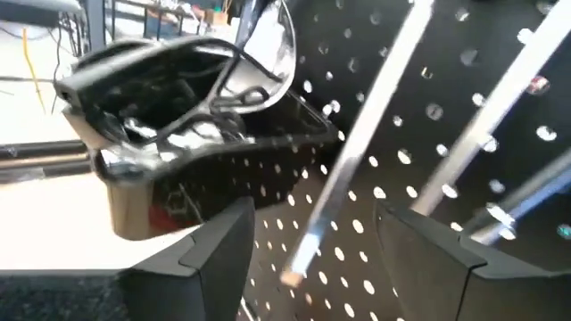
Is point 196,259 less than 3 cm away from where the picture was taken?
no
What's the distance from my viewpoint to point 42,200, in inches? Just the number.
15.8
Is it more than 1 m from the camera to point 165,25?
yes
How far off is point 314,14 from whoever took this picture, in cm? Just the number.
18.9
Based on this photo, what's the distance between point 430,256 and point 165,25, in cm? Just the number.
283.1
